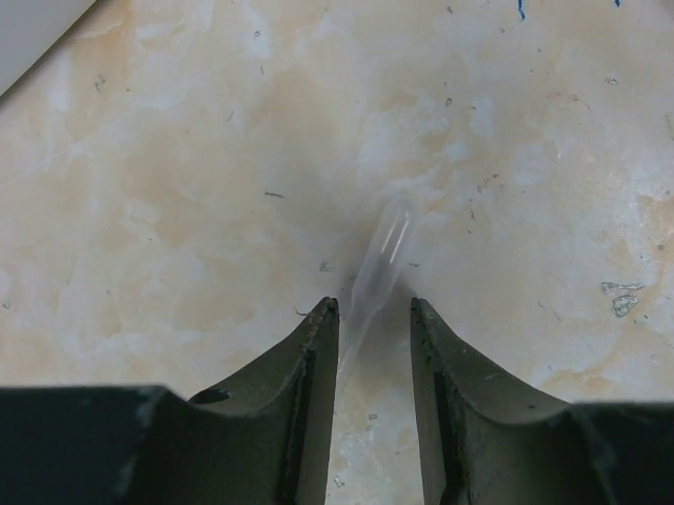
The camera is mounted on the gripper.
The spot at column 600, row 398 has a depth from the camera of 136 millimeters.
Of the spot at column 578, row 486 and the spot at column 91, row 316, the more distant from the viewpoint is the spot at column 91, row 316.
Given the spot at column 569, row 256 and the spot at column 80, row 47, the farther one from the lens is the spot at column 80, row 47.
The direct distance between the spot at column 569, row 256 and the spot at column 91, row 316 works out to 180 millimeters.
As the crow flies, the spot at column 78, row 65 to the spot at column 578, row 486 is 209 millimeters.
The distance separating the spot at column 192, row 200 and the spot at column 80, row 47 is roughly 75 millimeters.
